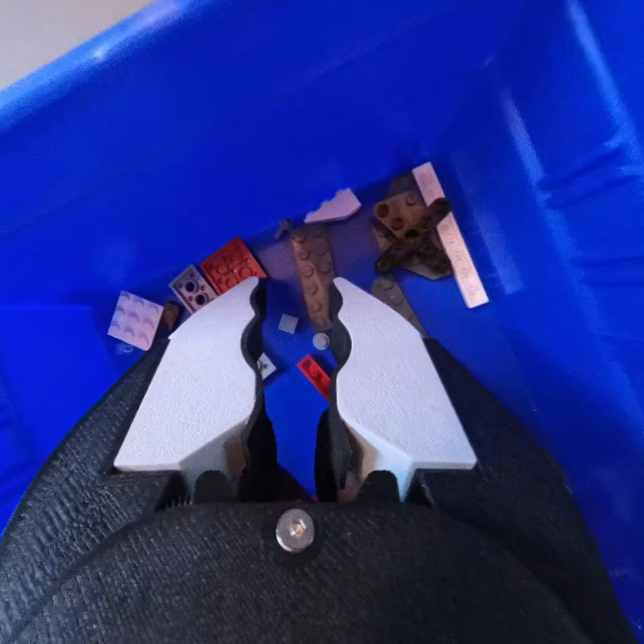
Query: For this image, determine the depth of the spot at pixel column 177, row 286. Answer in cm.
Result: 15.3
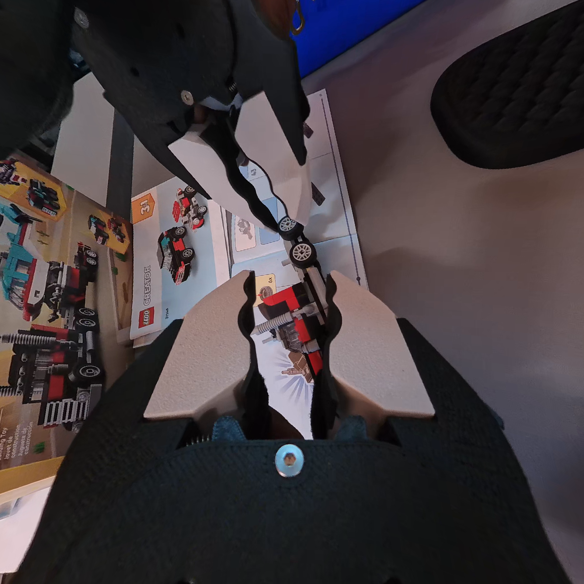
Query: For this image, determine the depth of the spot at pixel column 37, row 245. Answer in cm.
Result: 20.8
